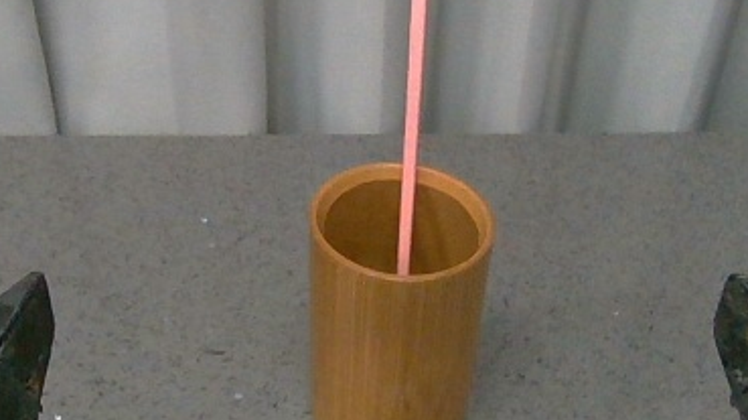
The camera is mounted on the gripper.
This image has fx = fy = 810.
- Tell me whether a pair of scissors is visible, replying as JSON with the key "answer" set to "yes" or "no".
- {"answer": "no"}
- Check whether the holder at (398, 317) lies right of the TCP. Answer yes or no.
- Yes.
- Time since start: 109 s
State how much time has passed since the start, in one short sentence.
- 109 seconds have passed since the start.
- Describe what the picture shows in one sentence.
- A thin pink stick stands in a brown bamboo cup on a speckled grey surface, with pale grey folds behind it and dark gripper fingertips at the left and right edges.
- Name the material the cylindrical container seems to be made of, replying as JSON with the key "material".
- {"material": "bamboo"}
